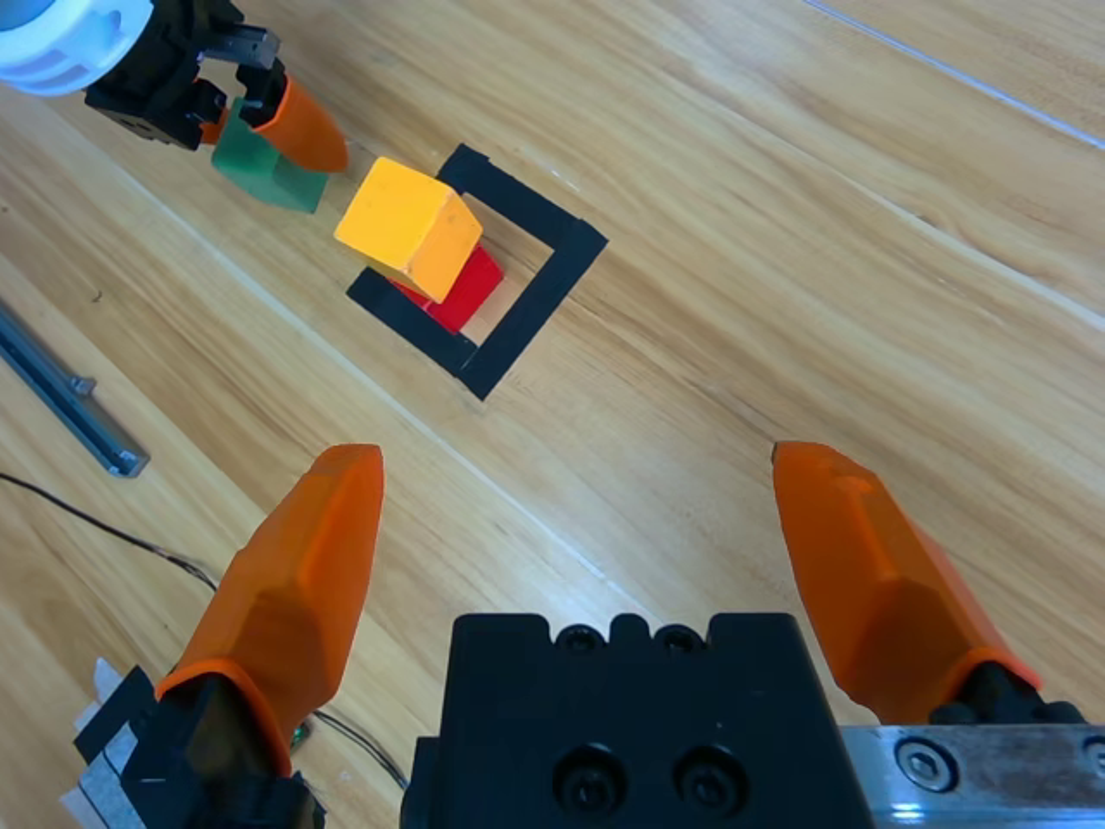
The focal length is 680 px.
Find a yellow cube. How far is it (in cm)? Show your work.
Location: (408, 220)
Edges: (357, 196), (467, 260)
Apparent size = √((467 − 357)² + (260 − 196)²) = 127 px
Actual size ≈ 5.3 cm
Depth = focal length × actual size ÷ apparent size = 680 × 5.3 ÷ 127 = 28.4 cm
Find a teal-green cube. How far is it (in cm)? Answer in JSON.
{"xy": [244, 156], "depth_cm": 34.6}
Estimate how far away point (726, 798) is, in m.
0.066
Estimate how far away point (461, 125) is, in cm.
36.7
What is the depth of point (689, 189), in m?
0.333
